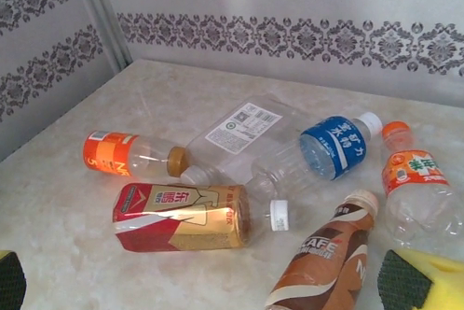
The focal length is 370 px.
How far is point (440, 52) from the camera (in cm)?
46.1
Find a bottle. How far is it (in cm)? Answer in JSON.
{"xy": [310, 302], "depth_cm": 26.8}
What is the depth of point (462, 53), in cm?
44.7
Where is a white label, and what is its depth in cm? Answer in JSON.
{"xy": [251, 120], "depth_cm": 47.1}
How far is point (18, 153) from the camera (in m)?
0.650
